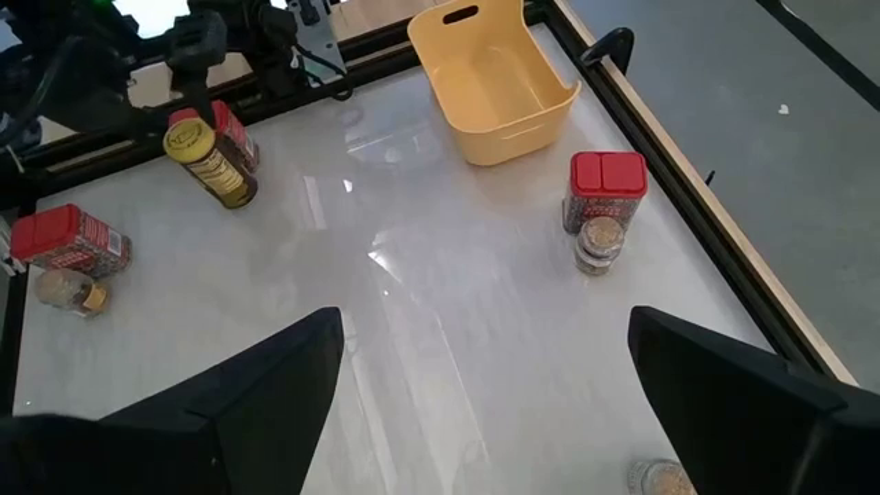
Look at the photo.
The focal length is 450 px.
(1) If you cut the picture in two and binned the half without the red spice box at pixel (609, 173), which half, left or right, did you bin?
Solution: Left
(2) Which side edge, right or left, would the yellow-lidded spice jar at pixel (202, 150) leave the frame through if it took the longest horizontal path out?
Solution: Right
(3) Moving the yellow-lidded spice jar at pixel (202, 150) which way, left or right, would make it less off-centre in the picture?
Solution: Right
